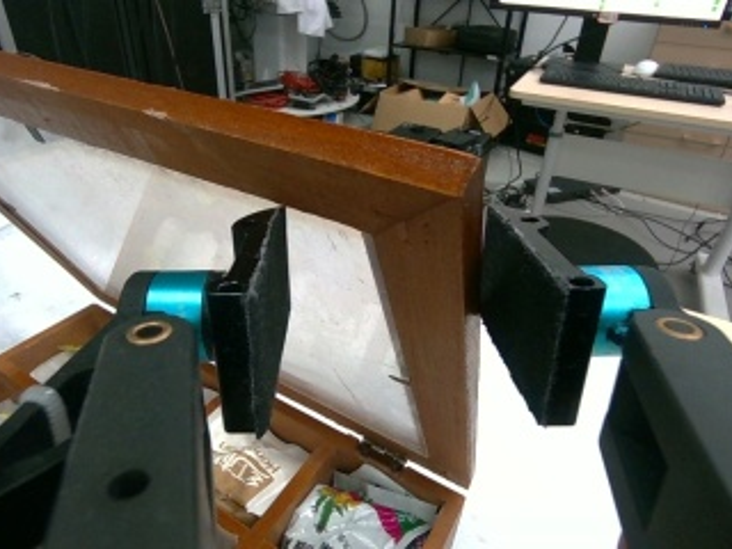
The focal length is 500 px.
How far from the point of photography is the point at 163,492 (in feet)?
0.158

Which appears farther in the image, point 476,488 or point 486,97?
point 486,97

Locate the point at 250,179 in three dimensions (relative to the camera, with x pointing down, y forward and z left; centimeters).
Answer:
(-2.3, 11.9, 2.8)

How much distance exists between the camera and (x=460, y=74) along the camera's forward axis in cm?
300.9

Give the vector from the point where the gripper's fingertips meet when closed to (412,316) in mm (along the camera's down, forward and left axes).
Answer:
(4, 13, -8)

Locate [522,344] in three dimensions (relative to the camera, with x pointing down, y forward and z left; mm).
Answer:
(13, 94, -29)

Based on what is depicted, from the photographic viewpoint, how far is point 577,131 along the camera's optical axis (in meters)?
2.535

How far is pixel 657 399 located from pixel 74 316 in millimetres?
329

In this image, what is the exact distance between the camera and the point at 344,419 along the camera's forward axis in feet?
0.780

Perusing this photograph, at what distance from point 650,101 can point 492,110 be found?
132.4 cm

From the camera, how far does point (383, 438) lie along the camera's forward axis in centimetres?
22.7

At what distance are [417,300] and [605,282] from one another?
4.3 centimetres

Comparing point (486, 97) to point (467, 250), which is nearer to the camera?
point (467, 250)

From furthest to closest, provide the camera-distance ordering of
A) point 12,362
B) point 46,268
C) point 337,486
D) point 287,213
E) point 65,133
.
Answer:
1. point 46,268
2. point 12,362
3. point 337,486
4. point 65,133
5. point 287,213

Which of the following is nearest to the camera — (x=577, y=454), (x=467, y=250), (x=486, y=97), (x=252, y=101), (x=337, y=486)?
(x=467, y=250)

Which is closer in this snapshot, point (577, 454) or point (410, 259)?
point (410, 259)

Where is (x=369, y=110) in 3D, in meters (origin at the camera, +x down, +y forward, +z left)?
(-1.051, 3.194, -0.019)

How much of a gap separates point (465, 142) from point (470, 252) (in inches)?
70.30

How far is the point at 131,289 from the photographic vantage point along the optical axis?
0.085 m

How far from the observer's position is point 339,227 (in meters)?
0.112

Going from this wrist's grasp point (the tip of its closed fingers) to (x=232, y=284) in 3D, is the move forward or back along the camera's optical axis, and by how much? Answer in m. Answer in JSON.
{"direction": "back", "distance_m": 0.032}

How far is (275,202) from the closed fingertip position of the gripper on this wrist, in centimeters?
3.4

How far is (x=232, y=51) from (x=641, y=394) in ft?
9.968

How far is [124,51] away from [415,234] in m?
2.025

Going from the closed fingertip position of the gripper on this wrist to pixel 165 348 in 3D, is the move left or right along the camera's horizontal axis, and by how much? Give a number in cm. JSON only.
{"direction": "left", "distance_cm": 3.2}

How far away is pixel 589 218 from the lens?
2.097 meters

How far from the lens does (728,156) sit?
189.5cm
